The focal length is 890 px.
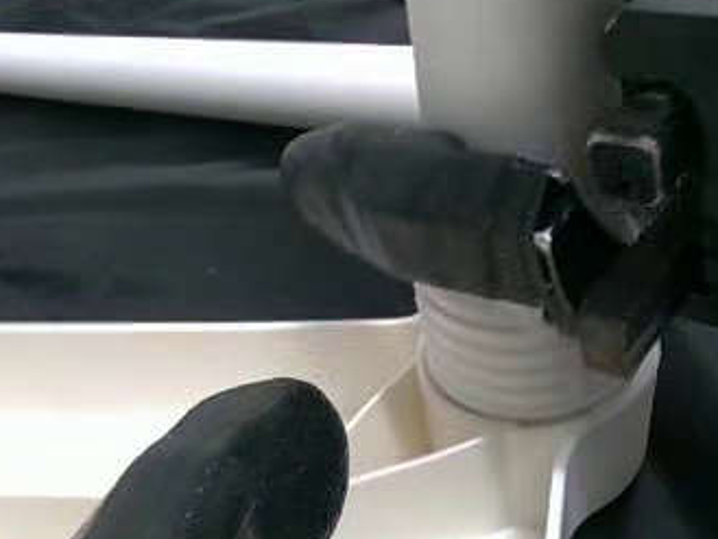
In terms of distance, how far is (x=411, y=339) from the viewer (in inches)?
8.49

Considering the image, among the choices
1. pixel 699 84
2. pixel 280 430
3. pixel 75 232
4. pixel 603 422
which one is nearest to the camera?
pixel 280 430

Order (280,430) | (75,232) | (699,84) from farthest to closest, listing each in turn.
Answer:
1. (75,232)
2. (699,84)
3. (280,430)

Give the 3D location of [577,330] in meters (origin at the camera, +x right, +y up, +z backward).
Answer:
(0.036, -0.010, -0.143)

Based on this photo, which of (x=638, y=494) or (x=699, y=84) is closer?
(x=699, y=84)

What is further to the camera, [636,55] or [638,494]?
[638,494]

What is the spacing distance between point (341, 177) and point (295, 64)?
21.1 cm

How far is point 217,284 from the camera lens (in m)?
0.306

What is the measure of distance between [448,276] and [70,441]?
0.426 feet

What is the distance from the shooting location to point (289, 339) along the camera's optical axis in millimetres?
227

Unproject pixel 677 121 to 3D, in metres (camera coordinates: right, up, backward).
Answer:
(0.047, 0.022, -0.128)

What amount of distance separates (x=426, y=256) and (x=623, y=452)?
8.0 centimetres

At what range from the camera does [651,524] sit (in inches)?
7.76

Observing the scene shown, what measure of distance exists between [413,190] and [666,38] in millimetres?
46

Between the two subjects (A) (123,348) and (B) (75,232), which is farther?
(B) (75,232)

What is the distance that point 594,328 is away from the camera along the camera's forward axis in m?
0.138

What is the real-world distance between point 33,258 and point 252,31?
21.7 centimetres

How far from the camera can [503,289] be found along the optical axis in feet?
0.474

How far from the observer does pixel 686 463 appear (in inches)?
8.23

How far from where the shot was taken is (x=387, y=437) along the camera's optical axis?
199mm

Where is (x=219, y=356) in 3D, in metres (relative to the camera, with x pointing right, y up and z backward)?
(-0.035, -0.022, -0.231)

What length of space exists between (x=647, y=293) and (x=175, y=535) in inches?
3.57

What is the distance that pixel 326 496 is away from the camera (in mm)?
95
